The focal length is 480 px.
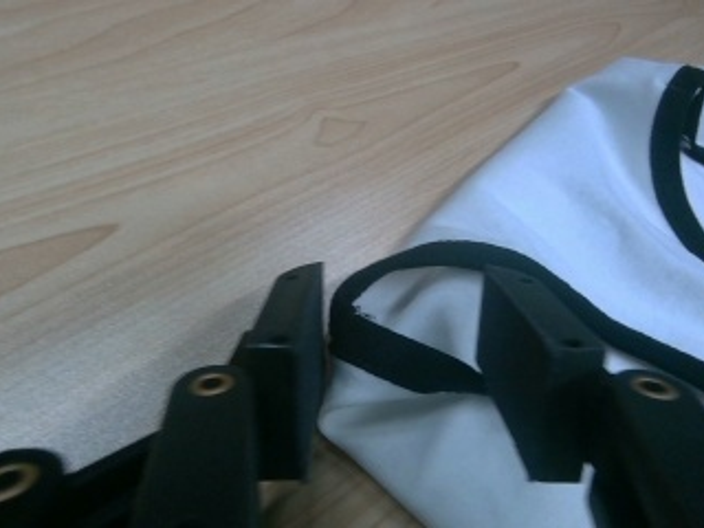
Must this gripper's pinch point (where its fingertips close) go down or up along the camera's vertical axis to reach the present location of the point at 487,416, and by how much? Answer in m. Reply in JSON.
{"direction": "down", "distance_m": 0.021}

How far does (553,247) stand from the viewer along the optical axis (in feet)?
0.475

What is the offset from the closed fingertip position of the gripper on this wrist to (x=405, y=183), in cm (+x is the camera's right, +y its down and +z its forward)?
(0.6, -3.2, 3.5)

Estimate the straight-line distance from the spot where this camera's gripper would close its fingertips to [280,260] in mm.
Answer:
31

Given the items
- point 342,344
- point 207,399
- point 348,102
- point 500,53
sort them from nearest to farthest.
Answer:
1. point 207,399
2. point 342,344
3. point 348,102
4. point 500,53

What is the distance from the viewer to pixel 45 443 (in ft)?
0.289

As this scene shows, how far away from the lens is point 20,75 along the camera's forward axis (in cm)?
13.6

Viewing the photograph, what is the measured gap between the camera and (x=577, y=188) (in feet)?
0.523

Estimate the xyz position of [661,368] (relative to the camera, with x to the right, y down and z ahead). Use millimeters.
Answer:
(74, 25, 112)

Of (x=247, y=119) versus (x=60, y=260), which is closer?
(x=60, y=260)

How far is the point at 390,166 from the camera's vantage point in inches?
5.93

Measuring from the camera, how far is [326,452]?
99 millimetres

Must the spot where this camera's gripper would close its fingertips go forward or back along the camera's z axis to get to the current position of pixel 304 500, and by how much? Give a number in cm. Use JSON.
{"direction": "back", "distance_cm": 2.1}

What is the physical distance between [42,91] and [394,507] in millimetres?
142

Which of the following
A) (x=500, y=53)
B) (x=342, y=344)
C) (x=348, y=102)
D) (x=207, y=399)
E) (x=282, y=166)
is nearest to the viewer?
(x=207, y=399)

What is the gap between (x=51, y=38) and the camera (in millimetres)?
147

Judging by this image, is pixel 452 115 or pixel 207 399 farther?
pixel 452 115

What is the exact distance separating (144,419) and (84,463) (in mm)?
12

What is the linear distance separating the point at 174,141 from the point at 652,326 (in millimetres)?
147

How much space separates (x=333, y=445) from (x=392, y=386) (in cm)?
2.1

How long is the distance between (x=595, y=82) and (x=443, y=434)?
15.9 centimetres

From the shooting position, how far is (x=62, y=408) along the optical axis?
0.301ft

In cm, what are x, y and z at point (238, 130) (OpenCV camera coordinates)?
(-3.4, -4.0, 14.4)

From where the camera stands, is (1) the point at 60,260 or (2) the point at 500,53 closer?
(1) the point at 60,260

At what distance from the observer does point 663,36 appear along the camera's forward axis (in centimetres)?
26.1

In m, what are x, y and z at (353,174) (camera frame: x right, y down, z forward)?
(0.000, -0.027, 0.145)

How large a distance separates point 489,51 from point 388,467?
0.179 meters
